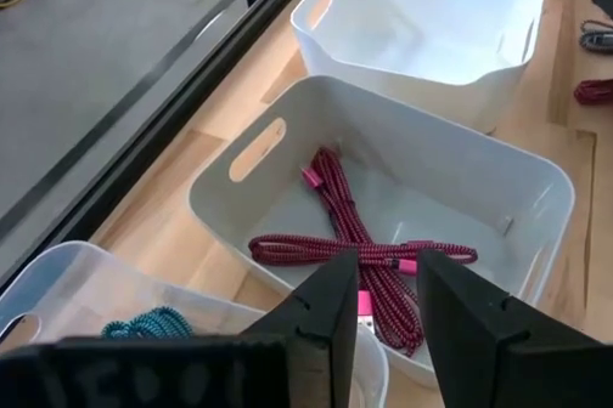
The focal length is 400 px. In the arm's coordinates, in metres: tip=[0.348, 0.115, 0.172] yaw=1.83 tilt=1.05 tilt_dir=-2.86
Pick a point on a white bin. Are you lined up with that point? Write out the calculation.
White bin: pixel (422, 35)
Where the gripper would land if it went straight down: (382, 402)
Offset right in the picture ≈ 0.062 m
Offset up in the picture ≈ 0.353 m
Picture right, in the arm's axes = (cos(yaw), sin(yaw)) = (cos(1.83), sin(1.83)) = (-0.256, 0.967)
Picture up, in the arm's axes = (-sin(yaw), cos(yaw)) = (-0.967, -0.256)
Move = offset right * picture right + offset up * picture up = 0.062 * (-0.256, 0.967) + 0.353 * (-0.967, -0.256) = (-0.357, -0.030) m
Target = tip + move = (0.348, 0.115) + (-0.357, -0.030) = (-0.009, 0.085) m
Length of the move = sqrt((-0.357)^2 + (-0.030)^2) = 0.358 m
Lined up (within 0.02 m)? 0.358 >= 0.02, so no
